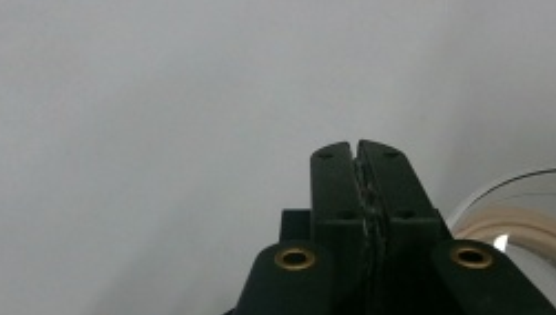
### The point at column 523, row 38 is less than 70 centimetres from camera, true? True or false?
True

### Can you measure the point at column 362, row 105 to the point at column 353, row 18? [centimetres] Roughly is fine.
7 centimetres

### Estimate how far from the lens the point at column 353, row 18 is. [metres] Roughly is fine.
0.32 metres

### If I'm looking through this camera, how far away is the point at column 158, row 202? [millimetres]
215 millimetres

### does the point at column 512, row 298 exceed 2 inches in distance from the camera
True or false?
True

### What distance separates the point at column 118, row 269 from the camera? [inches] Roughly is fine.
8 inches

